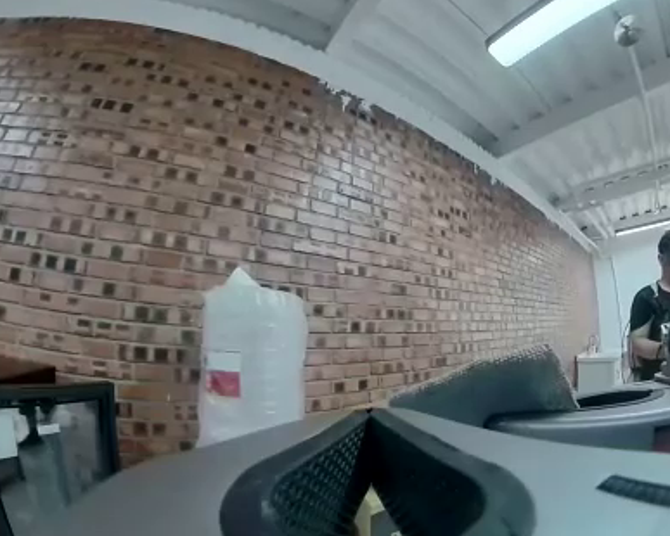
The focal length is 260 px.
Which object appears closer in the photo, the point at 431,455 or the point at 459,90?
the point at 431,455

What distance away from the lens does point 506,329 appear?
155.6 centimetres

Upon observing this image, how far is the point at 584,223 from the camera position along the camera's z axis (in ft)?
9.32

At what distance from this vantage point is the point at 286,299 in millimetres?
632

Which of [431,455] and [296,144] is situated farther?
[296,144]

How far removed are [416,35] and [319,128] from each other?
3.103 ft

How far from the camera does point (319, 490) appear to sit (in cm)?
6.8

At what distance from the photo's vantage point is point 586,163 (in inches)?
74.43

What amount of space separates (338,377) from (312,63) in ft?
5.09

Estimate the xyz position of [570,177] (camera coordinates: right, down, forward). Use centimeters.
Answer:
(261.3, -105.6, 216.1)

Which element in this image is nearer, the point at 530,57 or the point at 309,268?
the point at 309,268

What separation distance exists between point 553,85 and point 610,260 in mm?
3560

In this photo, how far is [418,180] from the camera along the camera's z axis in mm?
1379

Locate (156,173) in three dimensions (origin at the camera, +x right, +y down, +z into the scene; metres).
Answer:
(-0.630, -0.326, 0.818)

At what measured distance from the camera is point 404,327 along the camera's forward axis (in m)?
1.16

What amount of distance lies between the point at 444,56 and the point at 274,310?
184.7cm

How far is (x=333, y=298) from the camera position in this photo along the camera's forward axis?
3.391 ft

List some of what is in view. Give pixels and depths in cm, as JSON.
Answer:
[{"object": "grey cloth", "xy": [496, 382], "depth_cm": 10.3}]
